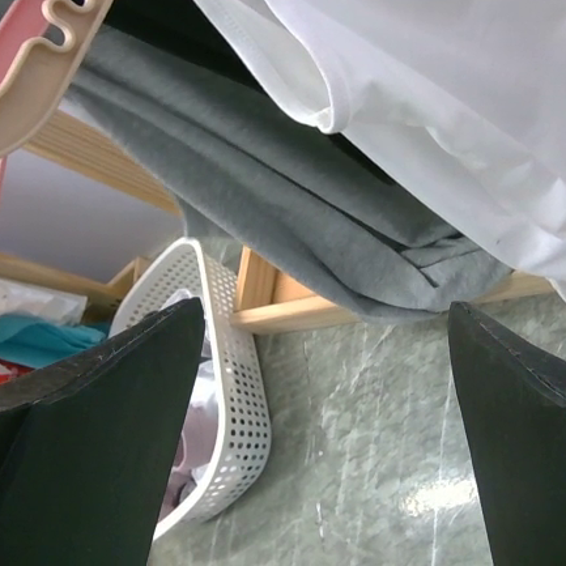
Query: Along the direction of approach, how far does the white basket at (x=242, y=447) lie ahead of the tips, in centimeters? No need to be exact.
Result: 9 centimeters
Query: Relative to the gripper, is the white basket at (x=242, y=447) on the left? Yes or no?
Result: yes
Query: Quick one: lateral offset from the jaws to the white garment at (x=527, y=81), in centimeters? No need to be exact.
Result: right: 10 centimeters
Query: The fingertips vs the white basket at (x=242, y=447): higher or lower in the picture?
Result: higher
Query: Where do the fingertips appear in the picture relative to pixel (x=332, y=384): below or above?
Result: above
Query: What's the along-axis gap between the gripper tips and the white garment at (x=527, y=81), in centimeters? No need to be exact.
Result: 16 centimeters
